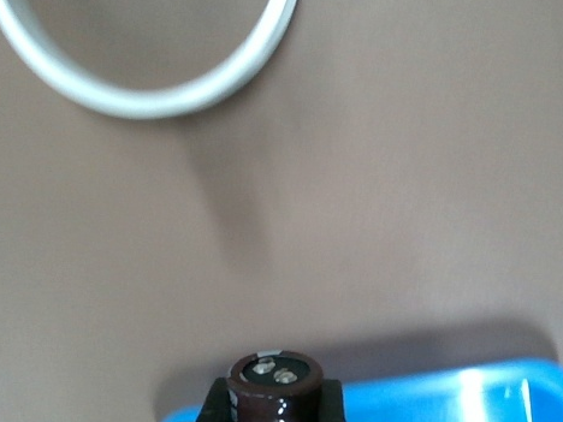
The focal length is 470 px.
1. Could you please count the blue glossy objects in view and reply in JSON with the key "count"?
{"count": 1}
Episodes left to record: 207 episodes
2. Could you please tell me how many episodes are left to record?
There are 207 episodes left to record.
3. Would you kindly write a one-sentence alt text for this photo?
A pale ring-shaped object and a shiny blue object sit at opposite edges of a plain greyish-brown surface, with a dark round part at the bottom.
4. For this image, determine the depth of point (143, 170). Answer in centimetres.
27.9 cm
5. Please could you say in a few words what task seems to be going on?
Possibly handling objects on a surface; unclear
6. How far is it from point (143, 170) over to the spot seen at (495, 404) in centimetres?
25.8 cm
